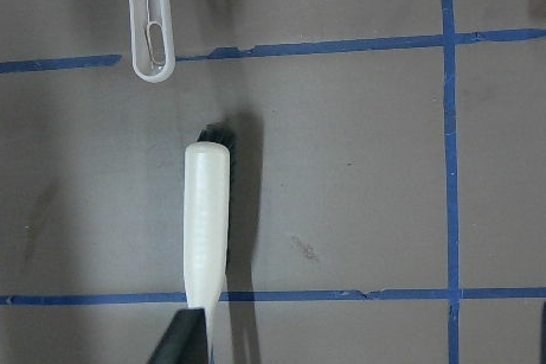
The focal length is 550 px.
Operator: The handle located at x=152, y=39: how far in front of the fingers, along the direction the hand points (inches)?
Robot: approx. 11.3 in
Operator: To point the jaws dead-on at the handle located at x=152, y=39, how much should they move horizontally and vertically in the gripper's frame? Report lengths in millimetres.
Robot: left by 153 mm and up by 90 mm
